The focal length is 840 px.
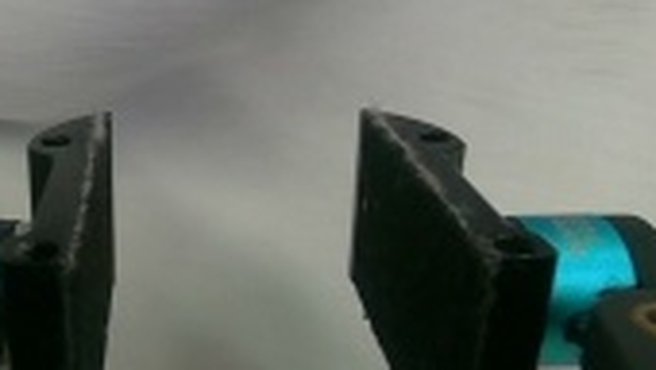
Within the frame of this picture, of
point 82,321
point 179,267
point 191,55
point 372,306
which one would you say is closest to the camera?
point 82,321

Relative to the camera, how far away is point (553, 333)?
8.0 centimetres

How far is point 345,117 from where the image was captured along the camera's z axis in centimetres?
14.4

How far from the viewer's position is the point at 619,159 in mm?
141

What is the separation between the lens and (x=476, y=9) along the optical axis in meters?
0.157

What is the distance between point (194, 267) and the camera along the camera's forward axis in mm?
128

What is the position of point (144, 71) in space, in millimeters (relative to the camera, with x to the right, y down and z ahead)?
(-32, -20, 143)

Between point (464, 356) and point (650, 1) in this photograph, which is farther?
point (650, 1)

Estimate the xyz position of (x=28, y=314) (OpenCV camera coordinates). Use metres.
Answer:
(-0.025, 0.011, 0.067)

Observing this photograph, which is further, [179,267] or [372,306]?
[179,267]

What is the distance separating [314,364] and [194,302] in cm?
2.0

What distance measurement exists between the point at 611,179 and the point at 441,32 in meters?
0.037

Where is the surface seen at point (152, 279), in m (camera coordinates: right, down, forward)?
(-0.027, 0.015, 0.127)

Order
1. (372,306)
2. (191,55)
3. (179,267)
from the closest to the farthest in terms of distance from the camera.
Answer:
(372,306) → (179,267) → (191,55)

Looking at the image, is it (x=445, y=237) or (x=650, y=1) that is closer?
(x=445, y=237)

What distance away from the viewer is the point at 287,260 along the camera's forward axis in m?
0.130

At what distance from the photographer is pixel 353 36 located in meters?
0.153

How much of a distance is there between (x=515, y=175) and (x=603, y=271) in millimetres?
58

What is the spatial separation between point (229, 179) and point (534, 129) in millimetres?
49

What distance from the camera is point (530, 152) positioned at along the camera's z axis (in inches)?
5.57

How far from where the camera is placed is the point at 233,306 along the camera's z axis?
125 millimetres
